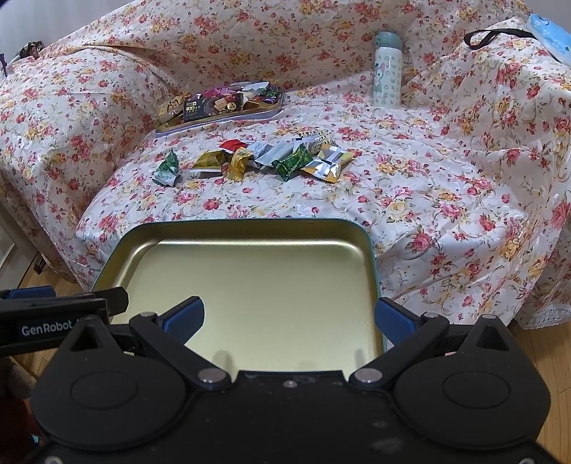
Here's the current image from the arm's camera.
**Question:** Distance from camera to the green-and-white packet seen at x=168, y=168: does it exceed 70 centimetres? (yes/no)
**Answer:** No

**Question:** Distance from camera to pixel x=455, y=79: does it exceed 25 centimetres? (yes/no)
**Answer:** Yes

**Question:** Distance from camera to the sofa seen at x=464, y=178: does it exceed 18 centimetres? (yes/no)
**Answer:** Yes

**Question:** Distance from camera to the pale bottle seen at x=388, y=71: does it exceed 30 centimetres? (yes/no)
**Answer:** Yes

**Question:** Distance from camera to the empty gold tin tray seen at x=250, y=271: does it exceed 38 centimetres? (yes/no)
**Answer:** No

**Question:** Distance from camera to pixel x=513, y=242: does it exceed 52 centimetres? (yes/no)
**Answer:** No

